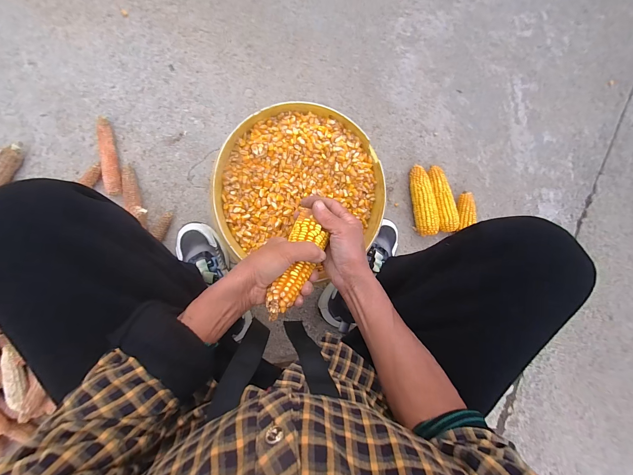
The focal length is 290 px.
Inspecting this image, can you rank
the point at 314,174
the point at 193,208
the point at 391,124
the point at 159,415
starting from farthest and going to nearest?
the point at 391,124, the point at 193,208, the point at 314,174, the point at 159,415

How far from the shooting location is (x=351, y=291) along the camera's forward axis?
35.7 cm

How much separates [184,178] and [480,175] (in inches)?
28.38

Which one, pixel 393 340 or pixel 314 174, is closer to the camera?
pixel 393 340

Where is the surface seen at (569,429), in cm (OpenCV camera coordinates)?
(67.9, 51.7, 77.3)

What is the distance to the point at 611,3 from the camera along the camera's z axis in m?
0.798

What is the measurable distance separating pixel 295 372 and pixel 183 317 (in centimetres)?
13.7

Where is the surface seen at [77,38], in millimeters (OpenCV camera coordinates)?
(-523, -436, 630)

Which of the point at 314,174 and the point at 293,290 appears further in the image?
the point at 314,174

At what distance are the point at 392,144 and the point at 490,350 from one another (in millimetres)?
535

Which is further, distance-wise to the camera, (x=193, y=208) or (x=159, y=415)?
(x=193, y=208)

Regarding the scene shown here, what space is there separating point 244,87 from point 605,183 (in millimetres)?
995

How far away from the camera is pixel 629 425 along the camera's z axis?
786 mm

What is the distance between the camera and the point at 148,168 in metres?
0.630

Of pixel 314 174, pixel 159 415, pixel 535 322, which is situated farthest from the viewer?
pixel 314 174

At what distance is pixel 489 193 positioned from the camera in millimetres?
739

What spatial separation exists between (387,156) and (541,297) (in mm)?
501

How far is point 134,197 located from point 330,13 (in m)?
0.627

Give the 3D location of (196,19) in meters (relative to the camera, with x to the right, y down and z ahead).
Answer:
(-0.274, -0.498, 0.656)

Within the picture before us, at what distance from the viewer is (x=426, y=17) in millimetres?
733

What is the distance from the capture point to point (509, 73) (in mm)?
774

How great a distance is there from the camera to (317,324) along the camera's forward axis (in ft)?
2.199

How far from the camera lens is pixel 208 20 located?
67.1 centimetres
